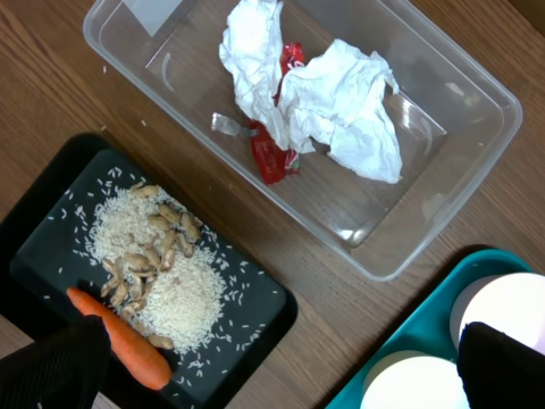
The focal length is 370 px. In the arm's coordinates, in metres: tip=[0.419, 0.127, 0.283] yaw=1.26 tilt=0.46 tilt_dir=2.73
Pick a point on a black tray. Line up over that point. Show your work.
Black tray: at (17, 282)
Spot straight below the gripper: (269, 238)
Offset right in the picture ~ -0.256 m
Offset up in the picture ~ -0.047 m
Picture right, in the arm's axes = (cos(yaw), sin(yaw)) = (cos(1.26), sin(1.26)) = (0.306, 0.952)
Picture up, in the arm's axes = (-sin(yaw), cos(yaw)) = (-0.952, 0.306)
Move = offset right * picture right + offset up * picture up = -0.256 * (0.306, 0.952) + (-0.047) * (-0.952, 0.306) = (-0.034, -0.258) m
Target = tip + move = (0.419, 0.127) + (-0.034, -0.258) = (0.385, -0.131) m
Length of the move = sqrt((-0.034)**2 + (-0.258)**2) = 0.260 m
Already lined up (within 0.02 m)? 0.260 >= 0.02, so no
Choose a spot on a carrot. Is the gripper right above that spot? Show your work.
Carrot: at (143, 361)
Spot straight below the gripper: (269, 238)
Offset right in the picture ~ -0.121 m
Offset up in the picture ~ -0.120 m
Picture right, in the arm's axes = (cos(yaw), sin(yaw)) = (cos(1.26), sin(1.26)) = (0.306, 0.952)
Picture up, in the arm's axes = (-sin(yaw), cos(yaw)) = (-0.952, 0.306)
Move = offset right * picture right + offset up * picture up = -0.121 * (0.306, 0.952) + (-0.120) * (-0.952, 0.306) = (0.077, -0.152) m
Target = tip + move = (0.419, 0.127) + (0.077, -0.152) = (0.496, -0.025) m
Length of the move = sqrt(0.077**2 + (-0.152)**2) = 0.170 m
Lined up (within 0.02 m)? 0.170 >= 0.02, so no
